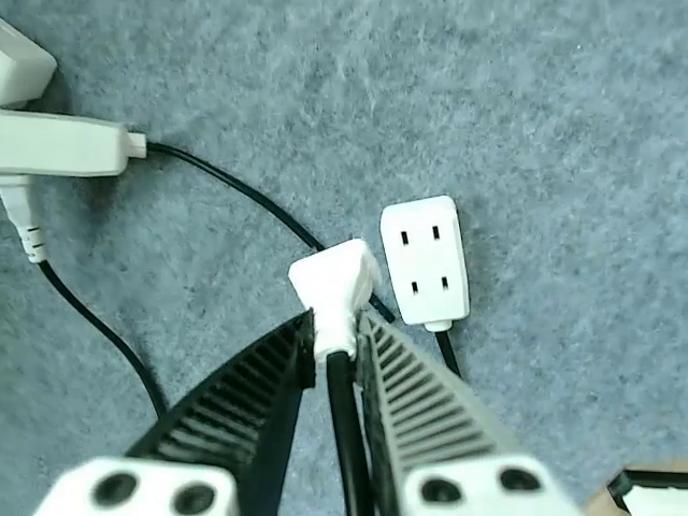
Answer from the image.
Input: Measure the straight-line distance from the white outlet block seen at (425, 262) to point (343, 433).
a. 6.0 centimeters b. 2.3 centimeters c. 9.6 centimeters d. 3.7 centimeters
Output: c
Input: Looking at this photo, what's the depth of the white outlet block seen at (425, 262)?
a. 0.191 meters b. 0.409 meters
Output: a
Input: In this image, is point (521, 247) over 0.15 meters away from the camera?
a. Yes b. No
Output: a
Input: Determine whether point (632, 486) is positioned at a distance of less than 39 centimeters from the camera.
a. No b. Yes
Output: b
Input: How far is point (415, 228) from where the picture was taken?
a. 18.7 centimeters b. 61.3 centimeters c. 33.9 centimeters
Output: a
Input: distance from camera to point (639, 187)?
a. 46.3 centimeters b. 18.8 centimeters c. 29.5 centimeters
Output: b
